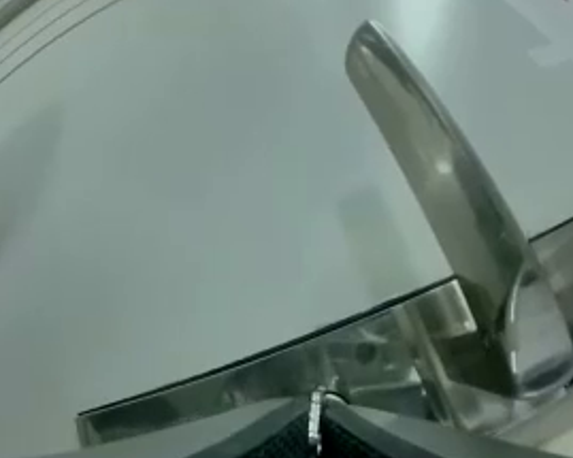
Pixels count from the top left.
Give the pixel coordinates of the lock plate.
224,382
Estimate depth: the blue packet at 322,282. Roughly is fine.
Not in frame
